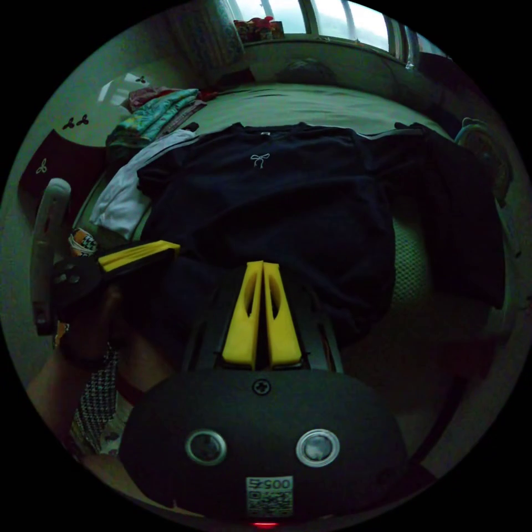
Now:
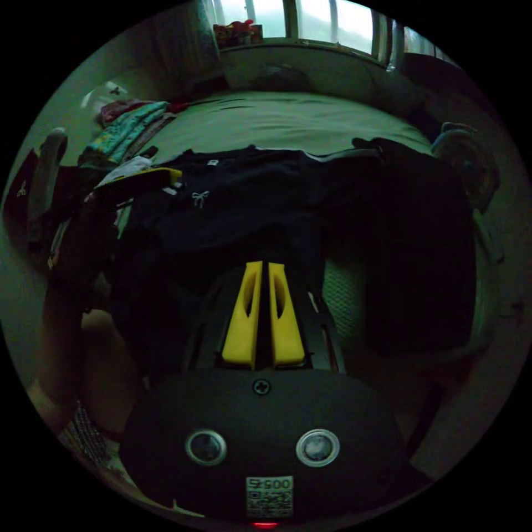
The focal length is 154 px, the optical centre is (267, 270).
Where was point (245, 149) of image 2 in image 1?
[296, 125]
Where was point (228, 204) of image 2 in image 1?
[291, 165]
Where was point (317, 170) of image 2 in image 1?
[369, 145]
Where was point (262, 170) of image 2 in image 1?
[319, 141]
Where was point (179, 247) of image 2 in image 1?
[244, 198]
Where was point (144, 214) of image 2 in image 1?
[194, 175]
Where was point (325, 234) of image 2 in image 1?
[388, 195]
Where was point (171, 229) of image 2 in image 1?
[230, 185]
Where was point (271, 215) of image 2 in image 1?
[337, 175]
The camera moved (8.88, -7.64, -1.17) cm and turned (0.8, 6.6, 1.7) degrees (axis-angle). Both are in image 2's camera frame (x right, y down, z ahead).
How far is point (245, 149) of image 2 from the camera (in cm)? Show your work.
Match in image 1: (296, 125)
Lens distortion: too large to triangulate
Estimated depth ≈ 33.9 cm
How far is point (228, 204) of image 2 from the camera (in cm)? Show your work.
Match in image 1: (291, 165)
Lens distortion: too large to triangulate
Estimated depth ≈ 28.8 cm
